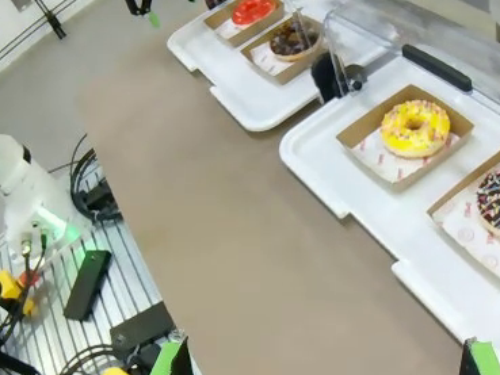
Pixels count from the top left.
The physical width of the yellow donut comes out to 91mm.
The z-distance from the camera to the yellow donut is 646mm.
